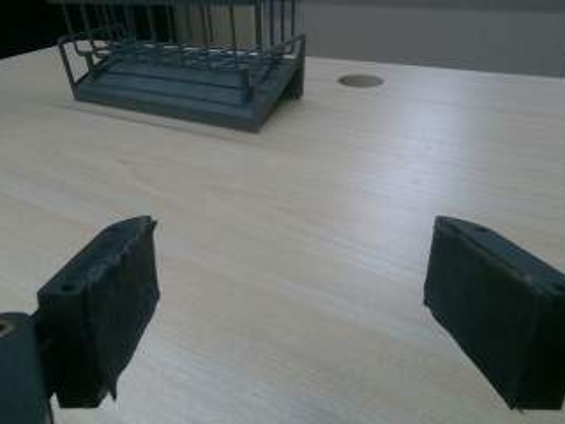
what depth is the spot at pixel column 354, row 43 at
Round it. 197 cm
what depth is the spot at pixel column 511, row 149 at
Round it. 31 cm
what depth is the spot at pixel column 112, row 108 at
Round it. 38 cm
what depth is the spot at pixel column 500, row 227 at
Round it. 24 cm
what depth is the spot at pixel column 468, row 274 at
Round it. 9 cm
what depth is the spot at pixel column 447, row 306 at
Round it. 9 cm
